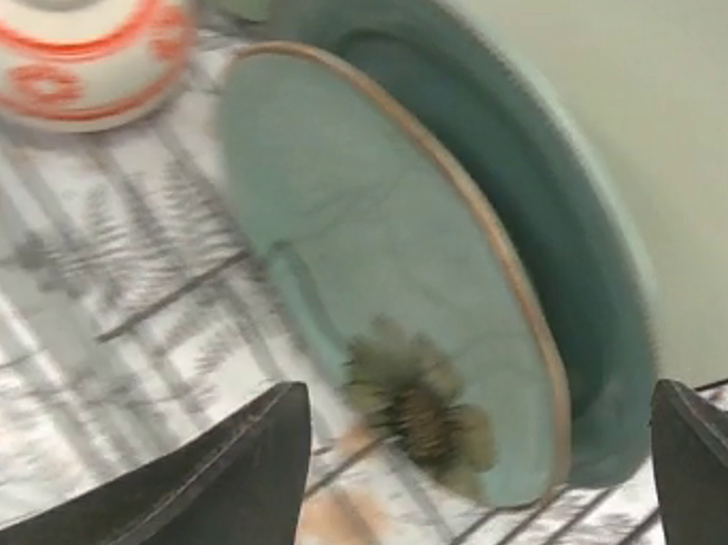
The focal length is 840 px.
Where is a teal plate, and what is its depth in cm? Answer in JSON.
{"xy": [394, 269], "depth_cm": 30.3}
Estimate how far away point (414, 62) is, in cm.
27.4
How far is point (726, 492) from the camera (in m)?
0.102
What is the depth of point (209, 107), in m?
0.422
